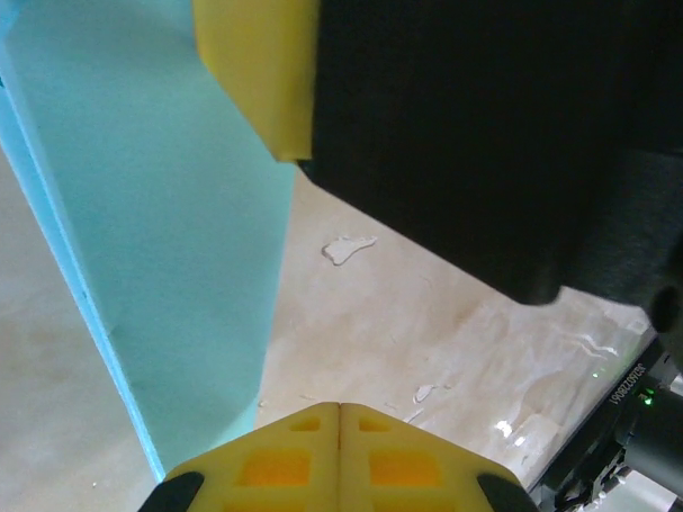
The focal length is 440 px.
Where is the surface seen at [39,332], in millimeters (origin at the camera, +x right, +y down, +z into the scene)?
(-52, 13, 75)

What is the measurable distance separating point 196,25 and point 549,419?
0.848 feet

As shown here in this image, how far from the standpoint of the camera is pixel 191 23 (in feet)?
0.238

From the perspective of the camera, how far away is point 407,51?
44 mm

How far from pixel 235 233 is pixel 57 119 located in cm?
3.7

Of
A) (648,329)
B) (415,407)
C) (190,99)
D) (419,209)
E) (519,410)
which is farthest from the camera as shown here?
(648,329)

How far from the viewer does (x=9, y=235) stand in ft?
0.225

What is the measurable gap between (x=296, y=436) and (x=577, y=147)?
61 millimetres

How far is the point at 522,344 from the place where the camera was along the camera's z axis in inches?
7.67

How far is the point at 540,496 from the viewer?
0.927ft

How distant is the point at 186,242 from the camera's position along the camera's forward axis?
86 mm

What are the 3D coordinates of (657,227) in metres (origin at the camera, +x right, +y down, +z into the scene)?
(0.036, -0.003, 0.050)

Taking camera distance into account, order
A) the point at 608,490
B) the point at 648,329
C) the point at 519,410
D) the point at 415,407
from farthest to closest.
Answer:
the point at 608,490, the point at 648,329, the point at 519,410, the point at 415,407

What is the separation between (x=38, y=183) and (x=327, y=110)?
0.050 metres

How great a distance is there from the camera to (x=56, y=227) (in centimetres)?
7.2

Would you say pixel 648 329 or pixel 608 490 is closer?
pixel 648 329

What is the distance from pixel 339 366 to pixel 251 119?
83 millimetres

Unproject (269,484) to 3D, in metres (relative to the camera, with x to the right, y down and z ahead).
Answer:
(-0.012, 0.038, 0.073)

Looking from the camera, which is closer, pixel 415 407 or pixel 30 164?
pixel 30 164

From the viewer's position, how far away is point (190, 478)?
0.204 feet

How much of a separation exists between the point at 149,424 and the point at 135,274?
0.034 metres

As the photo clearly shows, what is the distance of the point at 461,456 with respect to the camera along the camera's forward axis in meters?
0.069

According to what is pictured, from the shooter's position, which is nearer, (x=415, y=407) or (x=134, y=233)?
(x=134, y=233)
